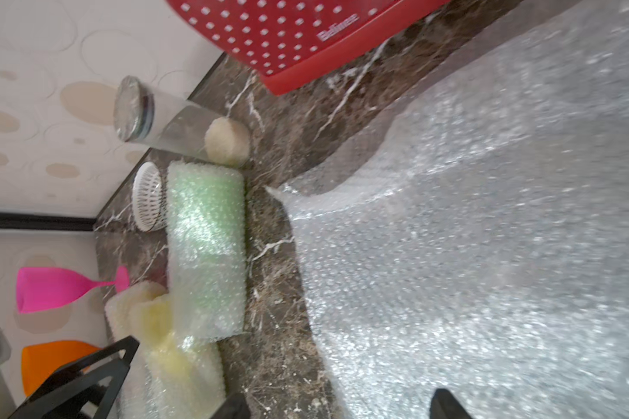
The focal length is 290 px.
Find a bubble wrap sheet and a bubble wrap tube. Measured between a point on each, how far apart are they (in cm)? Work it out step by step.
Bubble wrap sheet: pixel (530, 258), depth ≈ 24.1 cm
Bubble wrap tube: pixel (205, 190), depth ≈ 37.9 cm
Difference in the image plane ≈ 33.8 cm
Depth difference = 37.9 - 24.1 = 13.8 cm
Distance = sqrt(difference in the image plane^2 + depth difference^2) = sqrt(33.8^2 + 13.8^2) = 36.5 cm
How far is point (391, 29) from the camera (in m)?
0.293
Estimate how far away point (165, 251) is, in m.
0.587
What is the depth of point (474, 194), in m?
0.265
